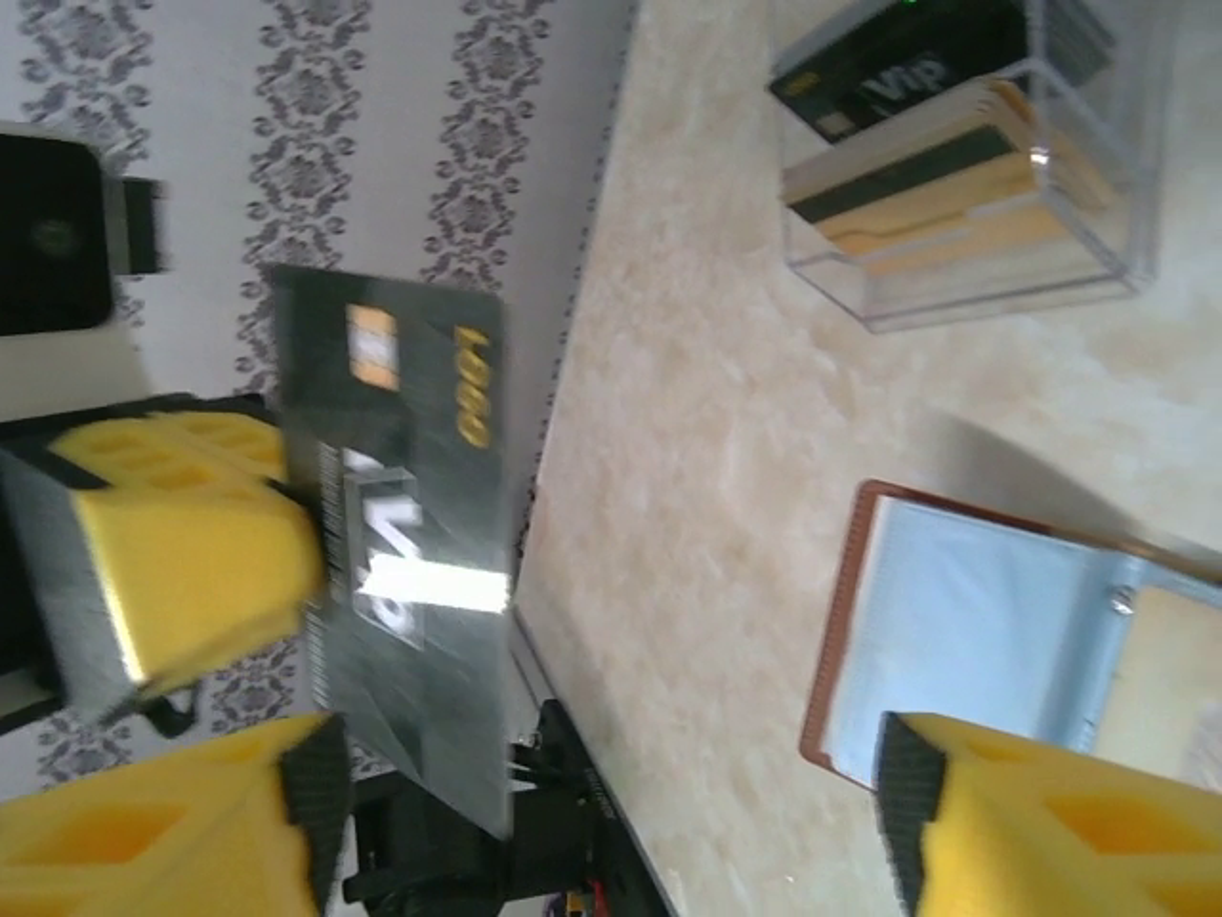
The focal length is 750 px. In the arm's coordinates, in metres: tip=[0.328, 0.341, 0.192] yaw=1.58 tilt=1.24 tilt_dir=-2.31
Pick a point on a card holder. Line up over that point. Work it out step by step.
Card holder: at (993, 633)
Where the gripper would land: right of the picture
Offset right in the picture ≈ -0.070 m
Offset up in the picture ≈ 0.018 m
Picture right, in the arm's axes = (cos(yaw), sin(yaw)) = (cos(1.58), sin(1.58)) = (-0.009, 1.000)
Picture up, in the arm's axes = (-sin(yaw), cos(yaw)) = (-1.000, -0.009)
Move = offset right × picture right + offset up × picture up = -0.070 × (-0.009, 1.000) + 0.018 × (-1.000, -0.009) = (-0.017, -0.070) m
Goal = tip + move = (0.328, 0.341) + (-0.017, -0.070) = (0.311, 0.271) m
Distance to move = √((-0.017)² + (-0.070)²) = 0.072 m
Lined up before moving (within 0.02 m)? 0.072 ≥ 0.02, so no
